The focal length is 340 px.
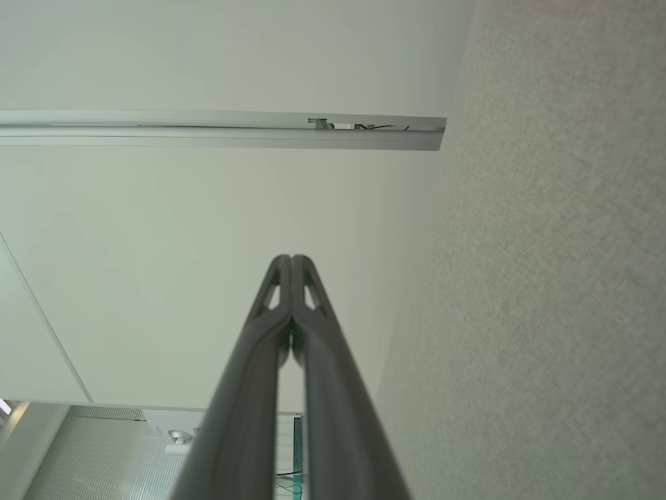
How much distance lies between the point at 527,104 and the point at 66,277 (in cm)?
105.0

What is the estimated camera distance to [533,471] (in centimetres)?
21.5

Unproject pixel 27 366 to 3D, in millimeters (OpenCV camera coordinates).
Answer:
(-1027, 395, 1024)

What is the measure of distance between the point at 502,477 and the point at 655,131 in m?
0.228

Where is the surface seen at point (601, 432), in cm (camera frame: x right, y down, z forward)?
(12.8, 8.7, 17.1)

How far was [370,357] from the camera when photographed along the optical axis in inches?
42.32

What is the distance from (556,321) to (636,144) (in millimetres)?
96

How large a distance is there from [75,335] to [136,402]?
1.230ft

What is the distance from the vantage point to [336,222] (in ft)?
2.574

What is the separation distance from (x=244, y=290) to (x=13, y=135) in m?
0.609

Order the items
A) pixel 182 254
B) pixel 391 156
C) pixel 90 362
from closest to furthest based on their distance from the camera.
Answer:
pixel 391 156, pixel 182 254, pixel 90 362

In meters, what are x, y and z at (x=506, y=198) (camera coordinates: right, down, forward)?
(0.121, -0.036, 0.250)

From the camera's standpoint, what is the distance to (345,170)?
2.336 feet

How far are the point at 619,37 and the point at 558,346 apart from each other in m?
0.156

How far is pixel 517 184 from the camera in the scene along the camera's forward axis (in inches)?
9.38

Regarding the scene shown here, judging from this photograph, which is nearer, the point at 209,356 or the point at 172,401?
the point at 209,356

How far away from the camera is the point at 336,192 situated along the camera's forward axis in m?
0.740

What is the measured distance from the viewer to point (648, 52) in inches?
5.91

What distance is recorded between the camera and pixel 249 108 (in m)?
0.629

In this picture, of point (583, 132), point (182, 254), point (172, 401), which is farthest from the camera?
point (172, 401)

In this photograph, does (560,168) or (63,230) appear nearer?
(560,168)

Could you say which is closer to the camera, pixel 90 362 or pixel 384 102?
pixel 384 102

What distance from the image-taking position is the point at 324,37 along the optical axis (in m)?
0.569
